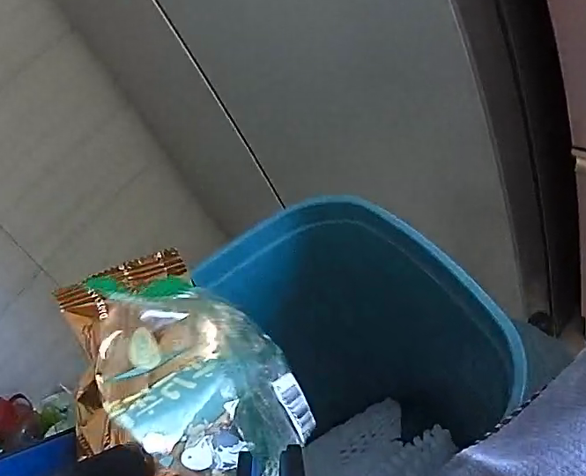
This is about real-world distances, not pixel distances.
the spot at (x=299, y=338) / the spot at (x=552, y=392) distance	23.7 centimetres
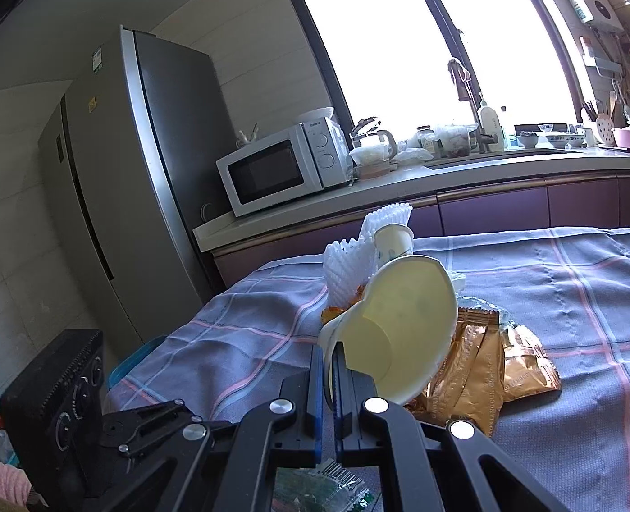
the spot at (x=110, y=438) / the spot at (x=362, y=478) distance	16.4 centimetres
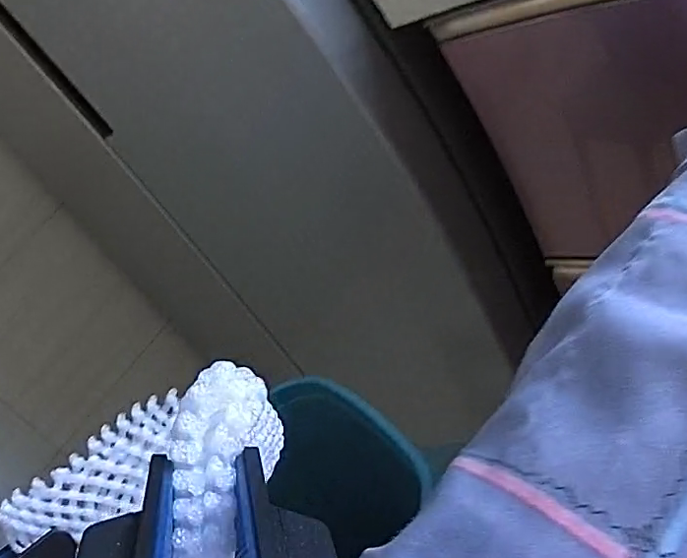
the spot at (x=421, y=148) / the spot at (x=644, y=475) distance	50.6 centimetres
